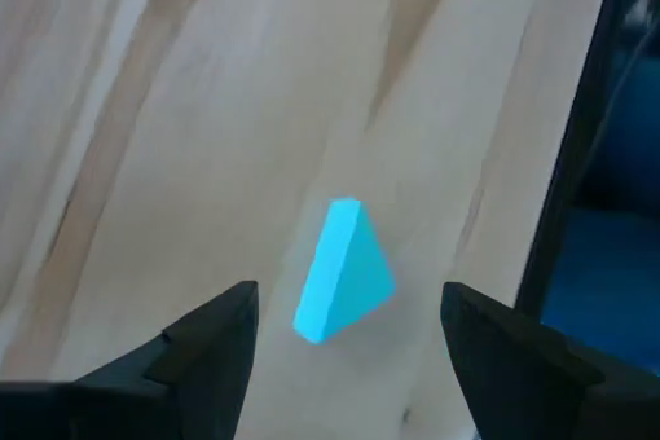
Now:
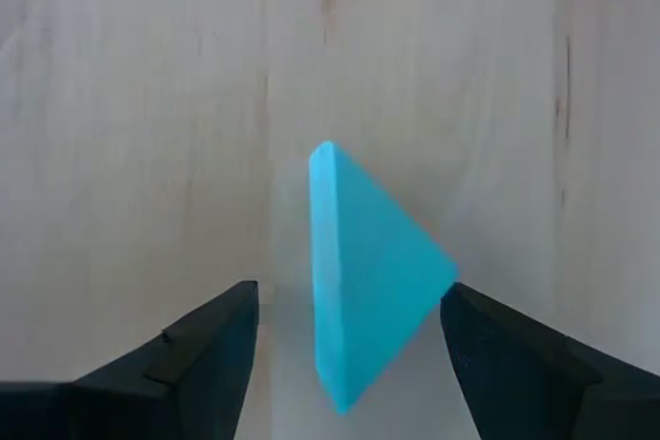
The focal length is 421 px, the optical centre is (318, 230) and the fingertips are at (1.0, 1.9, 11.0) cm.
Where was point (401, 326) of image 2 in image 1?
[364, 312]
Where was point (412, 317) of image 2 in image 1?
[367, 307]
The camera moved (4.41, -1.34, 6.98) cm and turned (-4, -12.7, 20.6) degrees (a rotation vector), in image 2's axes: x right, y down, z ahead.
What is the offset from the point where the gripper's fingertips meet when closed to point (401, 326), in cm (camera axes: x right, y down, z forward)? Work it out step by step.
In image 1: (364, 312)
Lens distortion: small
Without the rotation = (364, 312) rotated by (4, 12.7, -20.6) degrees = (482, 247)
Parallax in x = 482 - 401 = 81 px
Pixels from centre = 482 - 318 = 164 px
Depth = (focal length * move right - pixels from centre * move ahead) / parallax = (421 * 4.41 - 164 * 6.98) / 81 = (1856.61 - 1144.72) / 81 = 711.89 / 81 = 8.8 cm
Right of the camera = (x - centre x) * depth / focal length = (401 - 318) * 8.8 / 421 = 1.7 cm
Down from the camera = (y - centre y) * depth / focal length = (326 - 230) * 8.8 / 421 = 2.0 cm
Offset = (right, down, depth) - fingertips = (1.7, 2.0, 8.8) - (1.0, 1.9, 11.0) = (0.7, 0.1, -2.2) cm
Between the fingers? yes
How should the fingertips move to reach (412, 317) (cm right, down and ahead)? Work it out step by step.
In image 1: (367, 307)
Lens distortion: small
Without the rotation = (367, 307) rotated by (4, 12.7, -20.6) degrees = (483, 241)
Parallax in y = 241 - 317 = -76 px
Pixels from centre = 241 - 230 = 11 px
Depth = (focal length * move down - pixels from centre * move ahead) / parallax = (421 * (-1.34) - 11 * 6.98) / (-76) = (-564.14 - 76.78) / (-76) = -640.92 / (-76) = 8.4 cm
Right of the camera = (x - centre x) * depth / focal length = (412 - 318) * 8.4 / 421 = 1.9 cm
Down from the camera = (y - centre y) * depth / focal length = (317 - 230) * 8.4 / 421 = 1.7 cm
Offset = (right, down, depth) - fingertips = (1.9, 1.7, 8.4) - (1.0, 1.9, 11.0) = (0.9, -0.2, -2.6) cm
Between the fingers? yes
